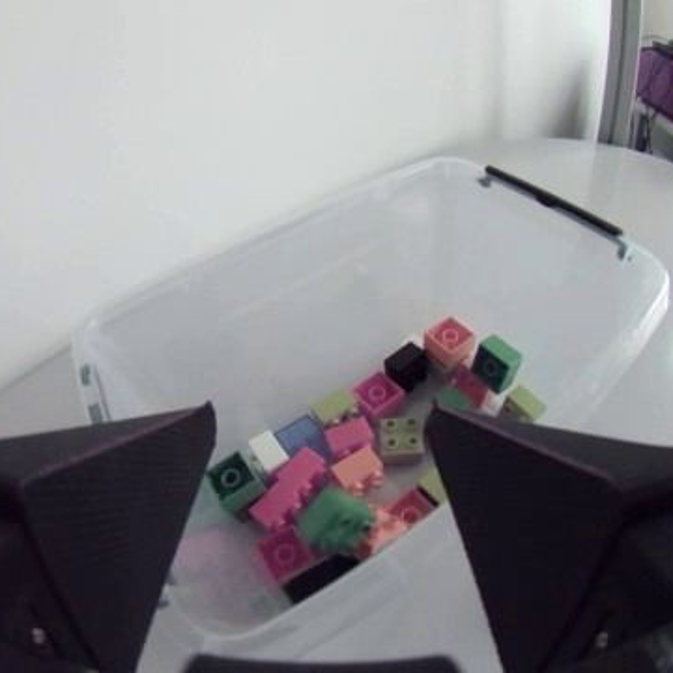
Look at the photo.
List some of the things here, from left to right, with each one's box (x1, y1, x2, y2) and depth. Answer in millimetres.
clear plastic bin: [73, 159, 667, 658]; 263 mm
green toy brick: [206, 452, 265, 516]; 271 mm
pink toy brick: [256, 527, 314, 583]; 243 mm
pink toy brick: [273, 447, 327, 495]; 280 mm
blue toy brick: [275, 415, 327, 456]; 302 mm
green toy brick: [295, 486, 376, 555]; 219 mm
green toy brick: [310, 389, 359, 426]; 315 mm
pink toy brick: [325, 417, 374, 462]; 293 mm
pink toy brick: [331, 447, 383, 497]; 273 mm
pink toy brick: [351, 372, 406, 424]; 329 mm
pink toy brick: [353, 505, 409, 561]; 232 mm
green toy brick: [378, 417, 424, 464]; 297 mm
pink toy brick: [387, 490, 434, 525]; 255 mm
green toy brick: [417, 467, 447, 505]; 256 mm
pink toy brick: [424, 318, 475, 370]; 331 mm
pink toy brick: [452, 365, 492, 409]; 323 mm
green toy brick: [471, 335, 522, 393]; 286 mm
green toy brick: [499, 385, 546, 422]; 285 mm

